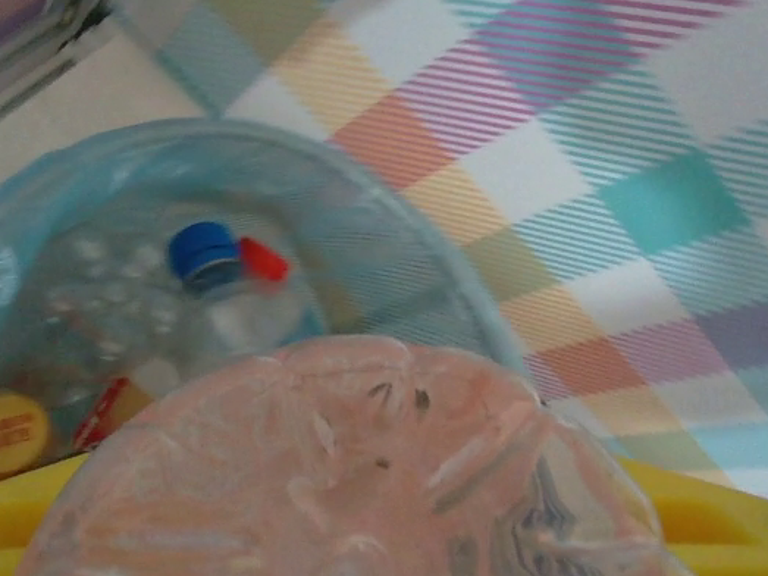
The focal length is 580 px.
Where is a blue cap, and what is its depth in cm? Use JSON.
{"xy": [204, 247], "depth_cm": 25.2}
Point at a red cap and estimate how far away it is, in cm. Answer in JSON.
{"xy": [266, 265], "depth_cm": 28.0}
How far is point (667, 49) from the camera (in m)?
0.40
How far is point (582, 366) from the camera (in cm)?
66.2
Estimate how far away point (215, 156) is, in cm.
23.3
